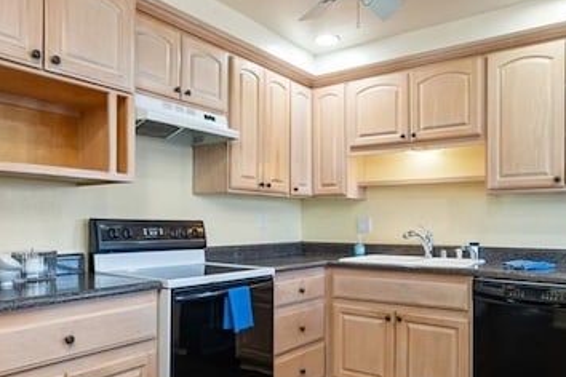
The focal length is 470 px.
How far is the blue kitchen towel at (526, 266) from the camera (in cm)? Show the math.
Edges: (502, 263), (556, 268)
Real size ≈ 31.4 cm
Apparent size = √((556 − 502)² + (268 − 263)²) = 54 px
Depth = focal length × real size ÷ apparent size = 470 × 31.4 ÷ 54 = 273.3 cm
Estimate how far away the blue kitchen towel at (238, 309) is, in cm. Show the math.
Edges: (237, 286), (237, 333)
Real size ≈ 23.4 cm
Apparent size = 333 − 286 = 47 px
Depth = focal length × real size ÷ apparent size = 470 × 23.4 ÷ 47 = 234.0 cm
